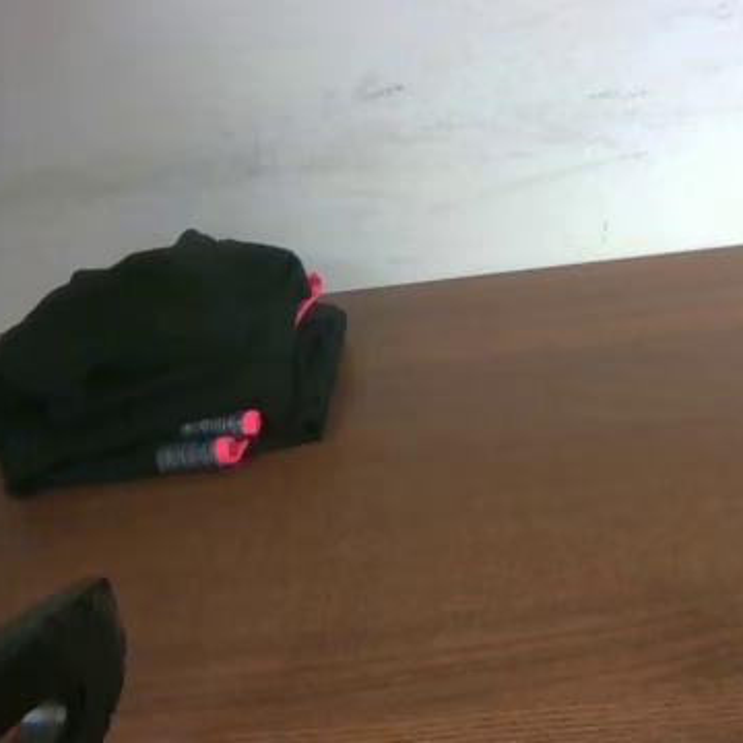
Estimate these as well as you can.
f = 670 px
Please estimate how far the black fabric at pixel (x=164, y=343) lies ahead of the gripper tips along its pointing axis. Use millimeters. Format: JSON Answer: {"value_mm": 310}
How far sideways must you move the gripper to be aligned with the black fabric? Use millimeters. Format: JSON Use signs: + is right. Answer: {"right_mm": -178}
